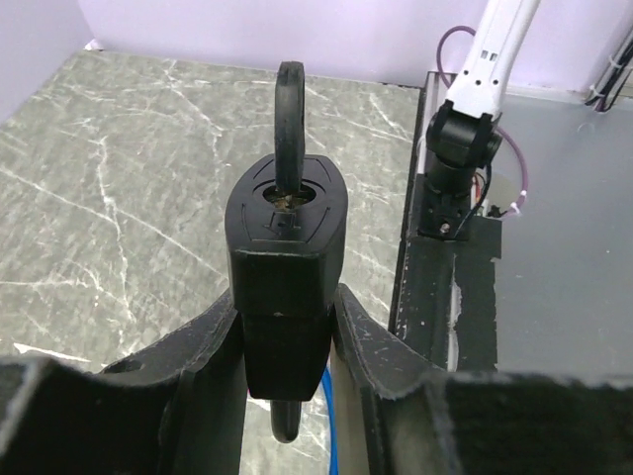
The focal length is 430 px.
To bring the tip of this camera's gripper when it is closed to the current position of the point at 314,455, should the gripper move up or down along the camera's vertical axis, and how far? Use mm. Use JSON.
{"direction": "down", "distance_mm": 203}

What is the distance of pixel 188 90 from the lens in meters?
0.789

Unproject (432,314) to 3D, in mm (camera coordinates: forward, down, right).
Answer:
(519, 93, 141)

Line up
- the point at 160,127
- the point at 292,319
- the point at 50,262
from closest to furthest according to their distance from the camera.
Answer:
the point at 292,319, the point at 50,262, the point at 160,127

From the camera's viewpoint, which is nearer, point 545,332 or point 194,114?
point 545,332

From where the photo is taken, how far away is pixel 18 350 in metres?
0.495

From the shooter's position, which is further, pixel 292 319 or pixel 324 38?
pixel 324 38

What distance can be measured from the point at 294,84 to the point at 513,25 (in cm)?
44.9

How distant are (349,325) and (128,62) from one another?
0.916m

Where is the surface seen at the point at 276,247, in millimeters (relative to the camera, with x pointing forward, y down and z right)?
(86, 2, -8)

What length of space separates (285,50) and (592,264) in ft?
2.122

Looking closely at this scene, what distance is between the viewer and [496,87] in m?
0.474

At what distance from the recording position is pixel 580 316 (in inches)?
20.27

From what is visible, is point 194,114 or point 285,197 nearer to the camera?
point 285,197

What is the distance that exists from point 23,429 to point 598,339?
59.3cm

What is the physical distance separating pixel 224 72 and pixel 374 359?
838 millimetres

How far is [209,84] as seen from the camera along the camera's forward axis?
0.800m

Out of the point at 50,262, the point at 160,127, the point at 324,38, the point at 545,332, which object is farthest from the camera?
the point at 324,38

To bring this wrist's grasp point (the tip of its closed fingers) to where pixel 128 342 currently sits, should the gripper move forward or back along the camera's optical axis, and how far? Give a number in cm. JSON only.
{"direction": "forward", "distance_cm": 35.2}

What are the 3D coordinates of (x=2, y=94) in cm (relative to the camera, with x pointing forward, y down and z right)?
(73.2, -24.9, -54.8)

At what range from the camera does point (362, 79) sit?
85.2 cm

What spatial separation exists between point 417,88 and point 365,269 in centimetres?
41.7

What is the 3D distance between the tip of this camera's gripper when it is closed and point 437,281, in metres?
0.428

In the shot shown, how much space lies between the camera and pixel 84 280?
552 millimetres

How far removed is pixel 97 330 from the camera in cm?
51.1

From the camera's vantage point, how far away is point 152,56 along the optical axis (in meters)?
0.859

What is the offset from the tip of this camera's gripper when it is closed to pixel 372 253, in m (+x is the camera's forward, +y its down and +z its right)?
(0.425, 0.003, 0.082)
